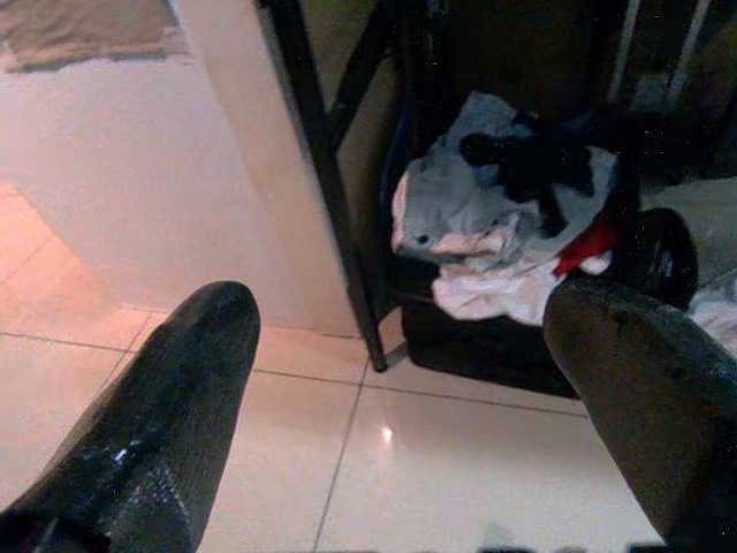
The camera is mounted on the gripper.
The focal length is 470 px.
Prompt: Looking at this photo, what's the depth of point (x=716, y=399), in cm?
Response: 6.1 cm

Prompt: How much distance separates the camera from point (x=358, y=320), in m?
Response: 0.757 m

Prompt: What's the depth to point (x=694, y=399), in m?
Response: 0.064 m

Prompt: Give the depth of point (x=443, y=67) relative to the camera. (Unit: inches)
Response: 43.4 in

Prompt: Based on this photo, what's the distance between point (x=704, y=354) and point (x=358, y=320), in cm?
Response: 69.7 cm

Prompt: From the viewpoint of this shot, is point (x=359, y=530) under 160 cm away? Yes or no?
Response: yes

